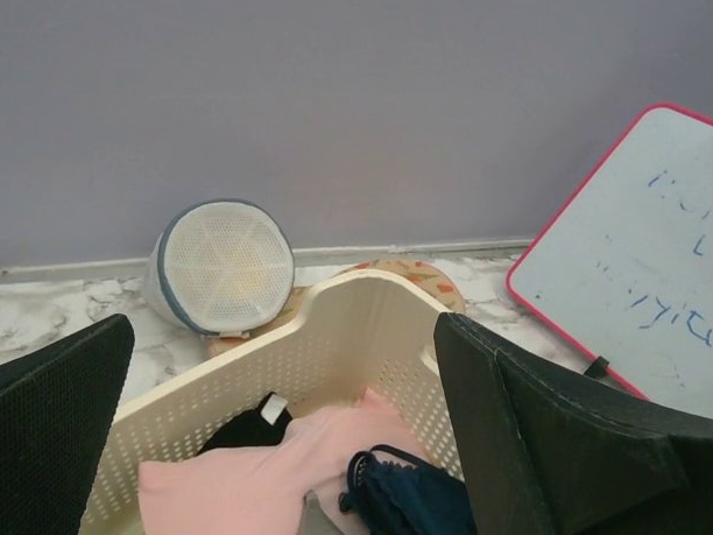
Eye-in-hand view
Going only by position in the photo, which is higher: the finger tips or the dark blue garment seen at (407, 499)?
The finger tips
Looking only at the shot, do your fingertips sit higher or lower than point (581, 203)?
Lower
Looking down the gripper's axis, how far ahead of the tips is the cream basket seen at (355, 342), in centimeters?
16.9 centimeters
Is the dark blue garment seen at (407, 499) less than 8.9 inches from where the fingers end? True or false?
False
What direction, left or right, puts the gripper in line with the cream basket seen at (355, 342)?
Right
